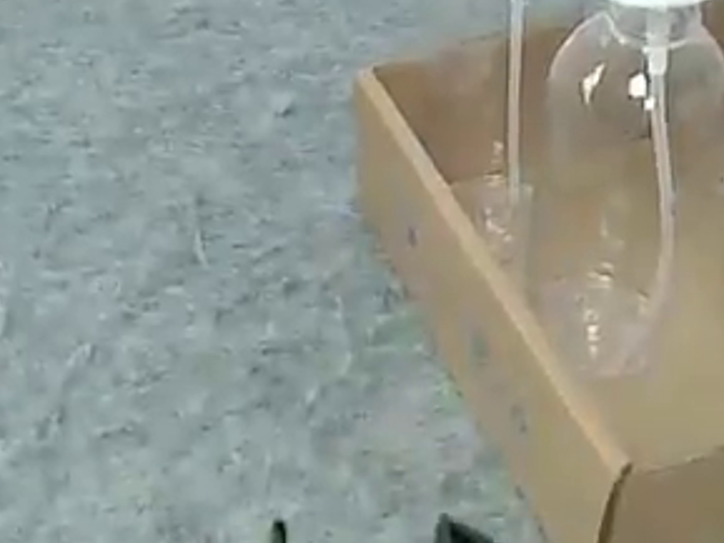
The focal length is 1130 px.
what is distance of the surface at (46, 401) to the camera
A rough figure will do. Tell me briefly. I'd say 300mm.
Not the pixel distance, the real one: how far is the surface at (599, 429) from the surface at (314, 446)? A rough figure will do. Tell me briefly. Best guess: 87mm.
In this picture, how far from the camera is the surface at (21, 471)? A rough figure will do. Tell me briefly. Somewhere near 284mm.
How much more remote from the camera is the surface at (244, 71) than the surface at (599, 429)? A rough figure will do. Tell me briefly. Around 187mm deeper.
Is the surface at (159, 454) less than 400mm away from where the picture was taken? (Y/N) Y
